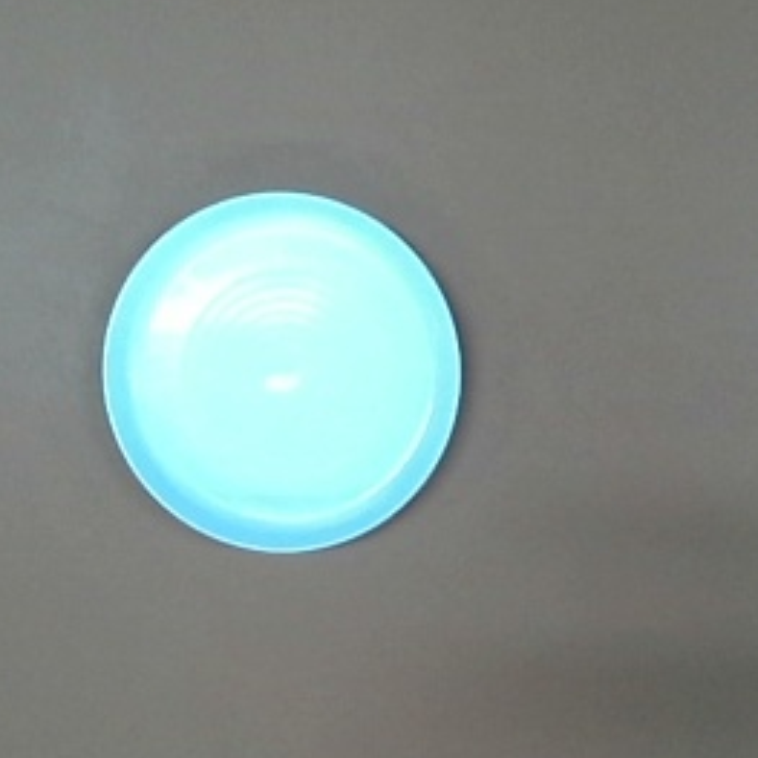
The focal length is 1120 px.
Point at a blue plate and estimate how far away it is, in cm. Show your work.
Position in the image: (283, 341)
Edges: (282, 194), (282, 551)
Apparent size = 551 - 194 = 357 px
Real size ≈ 18.5 cm
Distance from the camera = focal length * real size / apparent size = 1120 * 18.5 / 357 = 58.0 cm
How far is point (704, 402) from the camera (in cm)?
60.0
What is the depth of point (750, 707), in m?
0.620
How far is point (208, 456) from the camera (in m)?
0.595
